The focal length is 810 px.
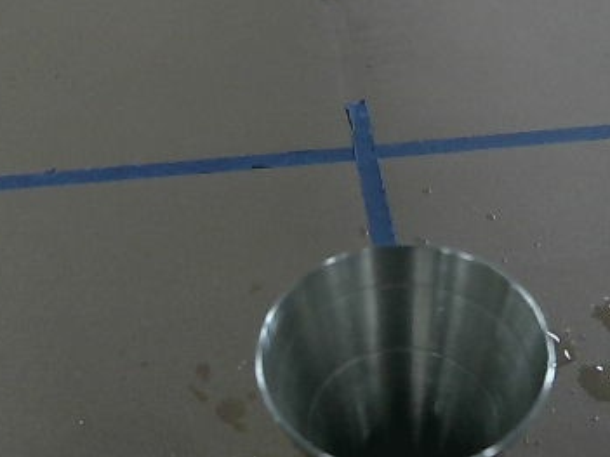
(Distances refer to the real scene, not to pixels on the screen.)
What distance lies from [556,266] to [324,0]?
23.4 centimetres

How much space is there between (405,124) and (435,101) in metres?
0.023

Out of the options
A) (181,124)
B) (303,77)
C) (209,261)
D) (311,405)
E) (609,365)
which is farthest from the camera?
(303,77)

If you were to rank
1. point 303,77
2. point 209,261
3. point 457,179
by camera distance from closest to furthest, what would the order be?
point 209,261 → point 457,179 → point 303,77

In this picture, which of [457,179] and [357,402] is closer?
[357,402]

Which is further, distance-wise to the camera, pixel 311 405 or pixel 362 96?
pixel 362 96

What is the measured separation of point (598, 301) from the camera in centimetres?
28.5

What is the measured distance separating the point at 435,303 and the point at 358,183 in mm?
195

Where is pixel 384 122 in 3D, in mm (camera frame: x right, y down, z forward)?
(37, -49, 374)

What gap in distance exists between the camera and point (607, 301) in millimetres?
284

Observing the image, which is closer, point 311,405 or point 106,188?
point 311,405

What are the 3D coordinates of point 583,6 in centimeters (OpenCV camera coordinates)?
(15.6, -12.6, 44.4)

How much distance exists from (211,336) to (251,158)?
0.329 ft

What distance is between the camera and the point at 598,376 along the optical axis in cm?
26.1

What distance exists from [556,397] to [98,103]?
25.7cm

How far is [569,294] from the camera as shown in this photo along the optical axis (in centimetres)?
28.9

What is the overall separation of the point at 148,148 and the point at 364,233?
11.2 centimetres

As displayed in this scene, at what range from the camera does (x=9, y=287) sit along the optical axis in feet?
1.022

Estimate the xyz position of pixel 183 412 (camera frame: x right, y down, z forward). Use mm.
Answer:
(-39, 59, 264)

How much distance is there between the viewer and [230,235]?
1.063 feet

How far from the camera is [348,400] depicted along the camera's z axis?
15.9cm

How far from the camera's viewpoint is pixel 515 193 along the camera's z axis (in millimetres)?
331

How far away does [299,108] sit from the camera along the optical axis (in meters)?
0.386
